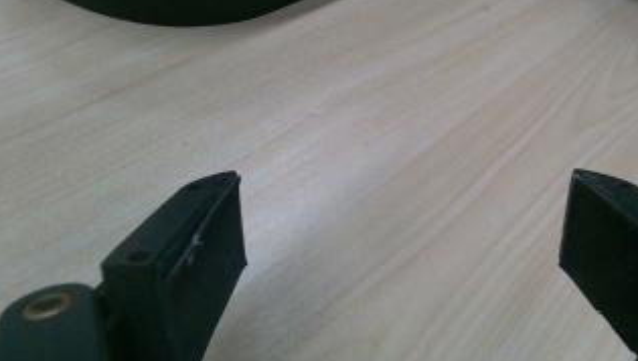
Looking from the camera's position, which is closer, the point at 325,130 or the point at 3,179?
the point at 3,179

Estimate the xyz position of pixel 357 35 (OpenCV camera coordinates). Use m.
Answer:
(0.018, -0.066, 0.197)

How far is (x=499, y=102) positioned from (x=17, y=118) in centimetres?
18.6

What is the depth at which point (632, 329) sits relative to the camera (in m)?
0.07

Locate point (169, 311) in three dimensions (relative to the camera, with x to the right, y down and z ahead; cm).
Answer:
(-2.2, 2.0, 6.9)

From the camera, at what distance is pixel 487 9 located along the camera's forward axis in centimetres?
22.7

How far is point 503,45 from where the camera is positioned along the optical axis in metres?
0.21

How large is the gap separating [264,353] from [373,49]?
0.13m

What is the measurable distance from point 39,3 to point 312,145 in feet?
0.37

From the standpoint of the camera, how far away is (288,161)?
6.29 inches

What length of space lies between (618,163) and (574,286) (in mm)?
75

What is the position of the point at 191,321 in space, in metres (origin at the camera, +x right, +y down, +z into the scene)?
(-0.021, 0.024, 0.076)

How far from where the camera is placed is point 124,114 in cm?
15.6

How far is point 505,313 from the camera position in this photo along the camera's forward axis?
14.7cm

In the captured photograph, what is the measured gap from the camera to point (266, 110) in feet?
0.55

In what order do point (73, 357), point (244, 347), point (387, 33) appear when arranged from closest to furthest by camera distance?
point (73, 357), point (244, 347), point (387, 33)

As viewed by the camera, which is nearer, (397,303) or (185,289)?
(185,289)

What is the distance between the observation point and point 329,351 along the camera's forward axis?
132 millimetres

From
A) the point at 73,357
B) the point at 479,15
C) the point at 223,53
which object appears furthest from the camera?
the point at 479,15

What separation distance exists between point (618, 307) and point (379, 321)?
0.08 m

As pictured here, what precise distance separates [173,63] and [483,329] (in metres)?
0.15

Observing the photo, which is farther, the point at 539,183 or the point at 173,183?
the point at 539,183

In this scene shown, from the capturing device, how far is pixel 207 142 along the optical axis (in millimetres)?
157
